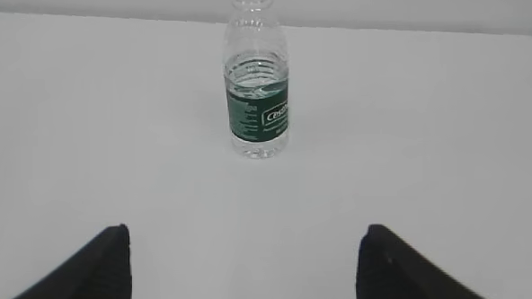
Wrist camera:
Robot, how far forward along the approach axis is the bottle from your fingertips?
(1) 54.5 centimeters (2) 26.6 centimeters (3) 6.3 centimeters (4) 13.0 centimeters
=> 2
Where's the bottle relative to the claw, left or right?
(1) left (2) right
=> 2
